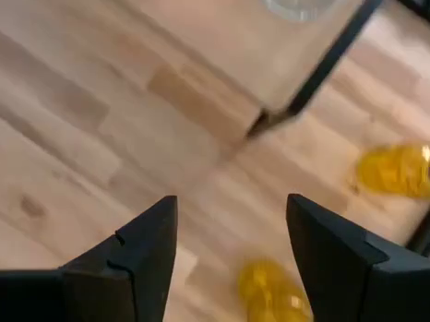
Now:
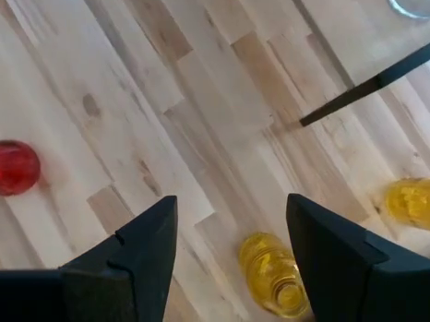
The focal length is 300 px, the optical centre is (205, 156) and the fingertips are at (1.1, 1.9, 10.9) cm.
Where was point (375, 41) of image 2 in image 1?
[276, 56]
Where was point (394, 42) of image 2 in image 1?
[295, 50]
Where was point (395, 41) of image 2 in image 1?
[296, 49]
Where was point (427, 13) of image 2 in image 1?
[318, 6]
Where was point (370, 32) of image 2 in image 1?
[267, 49]
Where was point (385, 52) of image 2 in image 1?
[288, 66]
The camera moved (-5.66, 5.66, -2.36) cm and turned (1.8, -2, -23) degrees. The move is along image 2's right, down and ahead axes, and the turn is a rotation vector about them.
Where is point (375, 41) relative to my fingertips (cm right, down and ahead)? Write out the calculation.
Same point in image 1: (276, 56)
Lens distortion: small
Corrected for the turn = (276, 56) rotated by (-1.8, 2, 23) degrees = (318, 103)
Disparity in y = 103 - 41 = 62 px
Pixels from centre = 103 - 156 = -53 px
Depth = (focal length * move down - pixels from centre * move ahead) / disparity = (300 * 5.66 - (-53) * (-2.36)) / 62 = (1698 - 125.08) / 62 = 1572.92 / 62 = 25.4 cm
Right of the camera: about 14.5 cm
Down from the camera: about -9.9 cm
From the fingertips = (right, down, depth) - fingertips = (14.5, -9.9, 25.4) - (1.1, 1.9, 10.9) = (13.4, -11.8, 14.5) cm
If I closed now, would that point be between the fingertips? no
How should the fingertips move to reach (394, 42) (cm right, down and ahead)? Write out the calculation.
Same point in image 1: (295, 50)
Lens distortion: small
Corrected for the turn = (295, 50) rotated by (-1.8, 2, 23) degrees = (338, 105)
Disparity in y = 105 - 42 = 63 px
Pixels from centre = 105 - 156 = -51 px
Depth = (focal length * move down - pixels from centre * move ahead) / disparity = (300 * 5.66 - (-51) * (-2.36)) / 63 = (1698 - 120.36) / 63 = 1577.64 / 63 = 25.0 cm
Right of the camera: about 15.9 cm
Down from the camera: about -9.6 cm
From the fingertips = (right, down, depth) - fingertips = (15.9, -9.6, 25.0) - (1.1, 1.9, 10.9) = (14.8, -11.5, 14.1) cm
If I closed now, would that point be between the fingertips? no
